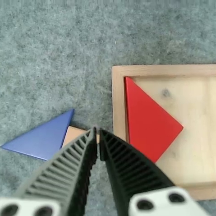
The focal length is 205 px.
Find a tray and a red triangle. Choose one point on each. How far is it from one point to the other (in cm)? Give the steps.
Tray: pixel (118, 112), depth ≈ 16.0 cm
Red triangle: pixel (147, 122), depth ≈ 15.9 cm
Difference across the image ≈ 2.4 cm
Depth difference = 16.0 - 15.9 = 0.1 cm
Distance = √(difference across the image² + depth difference²) = √(2.4² + 0.1²) = 2.4 cm
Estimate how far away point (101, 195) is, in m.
0.164
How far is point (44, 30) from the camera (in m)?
0.163
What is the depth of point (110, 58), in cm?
16.6
